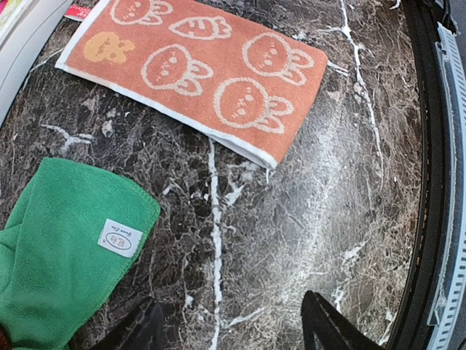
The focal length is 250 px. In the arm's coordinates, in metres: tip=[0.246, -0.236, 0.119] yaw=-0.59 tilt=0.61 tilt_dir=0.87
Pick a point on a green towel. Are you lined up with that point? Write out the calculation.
Green towel: at (59, 275)
Going straight down, the gripper lands at: (221, 266)
Gap right in the picture ≈ -0.141 m
Gap up in the picture ≈ -0.014 m
Picture right, in the arm's axes = (cos(yaw), sin(yaw)) = (cos(-0.59), sin(-0.59)) = (0.831, -0.556)
Picture up, in the arm's axes = (-sin(yaw), cos(yaw)) = (0.556, 0.831)
Move = gap right * picture right + gap up * picture up = -0.141 * (0.831, -0.556) + (-0.014) * (0.556, 0.831) = (-0.125, 0.067) m
Target = tip + move = (0.246, -0.236) + (-0.125, 0.067) = (0.121, -0.169) m
Length of the move = sqrt((-0.125)^2 + 0.067^2) = 0.142 m
Lined up (within 0.02 m)? 0.142 >= 0.02, so no
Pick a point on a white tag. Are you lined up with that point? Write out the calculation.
White tag: at (119, 238)
Going straight down, the gripper lands at: (221, 266)
Gap right in the picture ≈ -0.084 m
Gap up in the picture ≈ 0.022 m
Picture right, in the arm's axes = (cos(yaw), sin(yaw)) = (cos(-0.59), sin(-0.59)) = (0.831, -0.556)
Picture up, in the arm's axes = (-sin(yaw), cos(yaw)) = (0.556, 0.831)
Move = gap right * picture right + gap up * picture up = -0.084 * (0.831, -0.556) + 0.022 * (0.556, 0.831) = (-0.058, 0.065) m
Target = tip + move = (0.246, -0.236) + (-0.058, 0.065) = (0.188, -0.171) m
Length of the move = sqrt((-0.058)^2 + 0.065^2) = 0.087 m
Lined up (within 0.02 m)? 0.087 >= 0.02, so no
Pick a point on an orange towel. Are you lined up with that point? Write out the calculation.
Orange towel: at (237, 80)
Going straight down, the gripper lands at: (221, 266)
Gap right in the picture ≈ 0.015 m
Gap up in the picture ≈ 0.158 m
Picture right, in the arm's axes = (cos(yaw), sin(yaw)) = (cos(-0.59), sin(-0.59)) = (0.831, -0.556)
Picture up, in the arm's axes = (-sin(yaw), cos(yaw)) = (0.556, 0.831)
Move = gap right * picture right + gap up * picture up = 0.015 * (0.831, -0.556) + 0.158 * (0.556, 0.831) = (0.100, 0.123) m
Target = tip + move = (0.246, -0.236) + (0.100, 0.123) = (0.346, -0.113) m
Length of the move = sqrt(0.100^2 + 0.123^2) = 0.159 m
Lined up (within 0.02 m)? 0.159 >= 0.02, so no
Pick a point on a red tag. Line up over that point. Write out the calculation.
Red tag: at (76, 12)
Going straight down, the gripper lands at: (221, 266)
Gap right in the picture ≈ -0.163 m
Gap up in the picture ≈ 0.256 m
Picture right, in the arm's axes = (cos(yaw), sin(yaw)) = (cos(-0.59), sin(-0.59)) = (0.831, -0.556)
Picture up, in the arm's axes = (-sin(yaw), cos(yaw)) = (0.556, 0.831)
Move = gap right * picture right + gap up * picture up = -0.163 * (0.831, -0.556) + 0.256 * (0.556, 0.831) = (0.007, 0.303) m
Target = tip + move = (0.246, -0.236) + (0.007, 0.303) = (0.253, 0.067) m
Length of the move = sqrt(0.007^2 + 0.303^2) = 0.303 m
Lined up already (within 0.02 m)? 0.303 >= 0.02, so no
